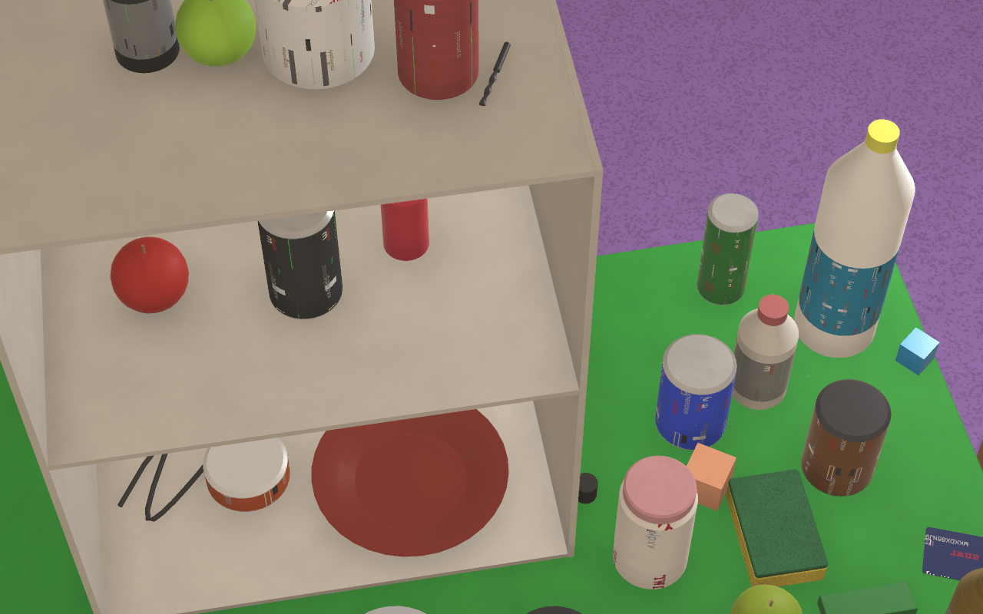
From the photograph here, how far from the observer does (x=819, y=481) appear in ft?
6.058

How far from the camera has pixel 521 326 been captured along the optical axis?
1622 millimetres

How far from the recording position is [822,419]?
178.4 cm

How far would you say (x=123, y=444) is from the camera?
5.074 ft

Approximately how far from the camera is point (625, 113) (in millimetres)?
3222

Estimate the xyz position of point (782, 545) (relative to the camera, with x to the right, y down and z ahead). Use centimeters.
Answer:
(28.4, 23.3, 178.8)

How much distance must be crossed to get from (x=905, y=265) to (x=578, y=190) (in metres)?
1.696

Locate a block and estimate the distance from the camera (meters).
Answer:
(917, 351), 1.930 meters

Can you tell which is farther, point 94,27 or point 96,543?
point 96,543

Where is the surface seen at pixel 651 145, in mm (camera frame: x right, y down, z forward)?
(278, -281, 3177)

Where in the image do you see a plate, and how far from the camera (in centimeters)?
(411,481), 185.5 centimeters

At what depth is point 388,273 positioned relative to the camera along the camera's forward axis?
165.8cm

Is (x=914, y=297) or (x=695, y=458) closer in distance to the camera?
(x=695, y=458)

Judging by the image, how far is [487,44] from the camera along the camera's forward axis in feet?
4.697

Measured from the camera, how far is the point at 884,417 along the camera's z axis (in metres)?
1.784

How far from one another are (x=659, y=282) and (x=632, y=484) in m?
0.378

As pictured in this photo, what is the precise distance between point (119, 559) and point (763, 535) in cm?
63.6

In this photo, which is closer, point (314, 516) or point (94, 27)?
point (94, 27)

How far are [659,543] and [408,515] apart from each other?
0.879 feet
